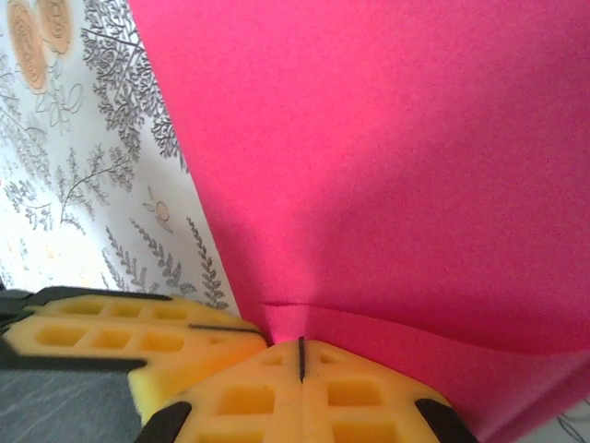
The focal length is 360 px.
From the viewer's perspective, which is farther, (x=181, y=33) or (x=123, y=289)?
(x=123, y=289)

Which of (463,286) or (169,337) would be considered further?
(169,337)

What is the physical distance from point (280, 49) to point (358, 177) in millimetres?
31

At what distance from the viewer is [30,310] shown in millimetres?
96

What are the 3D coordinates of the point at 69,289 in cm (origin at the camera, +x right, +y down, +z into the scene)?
(-7.3, 2.2, 11.4)

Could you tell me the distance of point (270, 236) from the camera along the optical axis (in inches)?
3.57

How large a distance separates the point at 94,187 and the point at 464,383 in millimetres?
162

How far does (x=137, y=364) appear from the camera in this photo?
0.078 metres

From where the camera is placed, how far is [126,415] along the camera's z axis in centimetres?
7.5

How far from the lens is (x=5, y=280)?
417 millimetres

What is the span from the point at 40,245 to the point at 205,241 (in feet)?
0.713

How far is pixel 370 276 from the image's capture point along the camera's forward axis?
0.075m

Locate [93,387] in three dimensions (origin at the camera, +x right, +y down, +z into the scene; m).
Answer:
(-0.042, 0.034, 0.073)

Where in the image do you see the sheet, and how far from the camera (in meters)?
[387,158], 0.065 meters

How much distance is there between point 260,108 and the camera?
0.082 metres

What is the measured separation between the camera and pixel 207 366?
0.281 feet

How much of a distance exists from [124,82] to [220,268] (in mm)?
70

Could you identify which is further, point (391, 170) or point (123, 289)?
point (123, 289)
